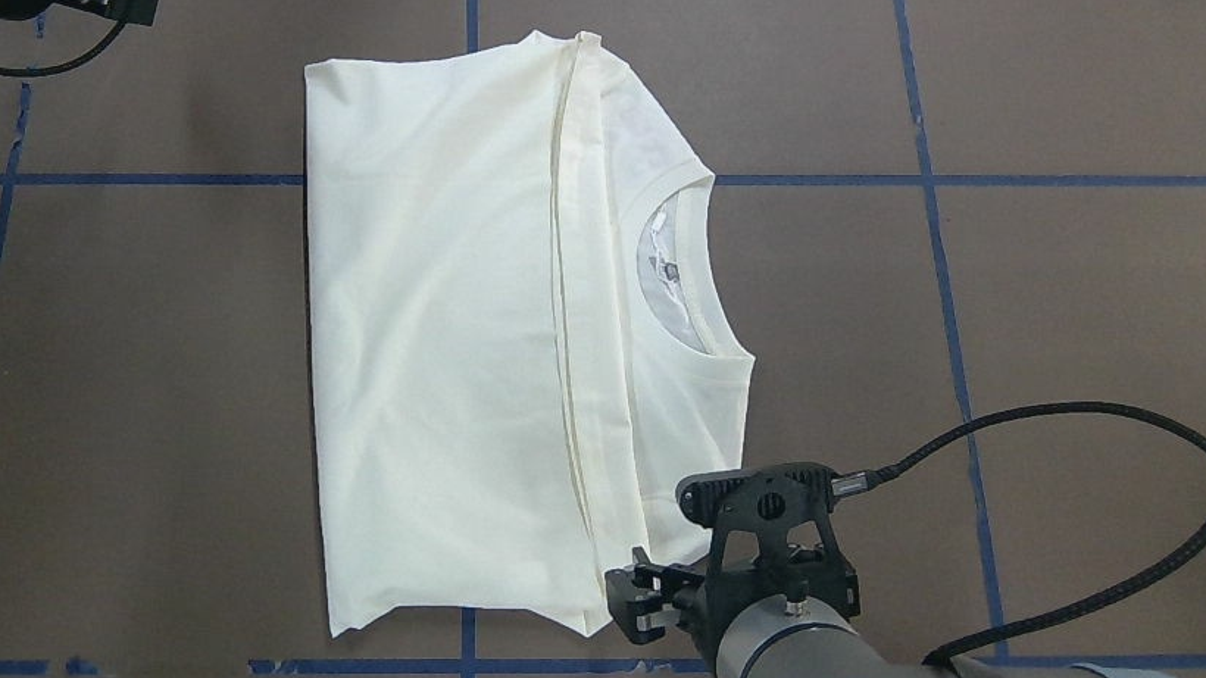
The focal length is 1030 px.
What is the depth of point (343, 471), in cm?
78.7
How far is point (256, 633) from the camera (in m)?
0.763
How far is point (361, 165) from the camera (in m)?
0.872
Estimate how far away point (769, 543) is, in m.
0.546
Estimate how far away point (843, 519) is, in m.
0.797
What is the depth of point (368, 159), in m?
0.875
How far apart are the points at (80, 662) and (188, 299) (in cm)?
29.1
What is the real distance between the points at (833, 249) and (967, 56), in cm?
23.8
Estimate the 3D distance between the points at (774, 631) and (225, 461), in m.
0.464
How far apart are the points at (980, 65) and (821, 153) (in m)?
0.180
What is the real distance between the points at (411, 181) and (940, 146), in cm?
47.0
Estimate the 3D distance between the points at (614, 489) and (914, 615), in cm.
24.3
